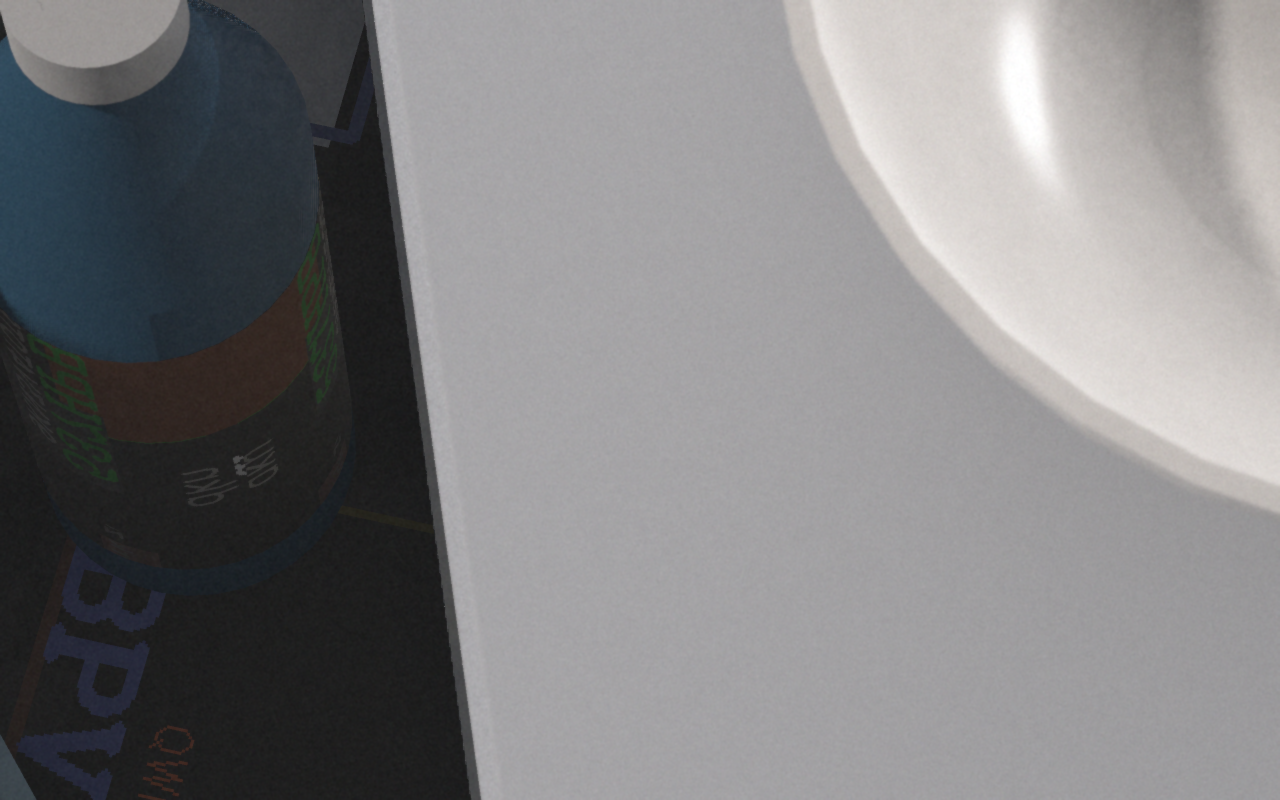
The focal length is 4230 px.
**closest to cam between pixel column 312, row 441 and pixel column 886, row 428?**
pixel column 886, row 428

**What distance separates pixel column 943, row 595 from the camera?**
48.1 cm

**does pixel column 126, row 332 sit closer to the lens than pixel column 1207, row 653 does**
no

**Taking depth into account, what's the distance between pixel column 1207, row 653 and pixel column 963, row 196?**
5.9 cm

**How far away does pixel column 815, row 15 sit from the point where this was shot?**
45.9 cm

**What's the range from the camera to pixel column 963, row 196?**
48.1 cm

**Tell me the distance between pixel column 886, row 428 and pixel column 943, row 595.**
2.1 cm

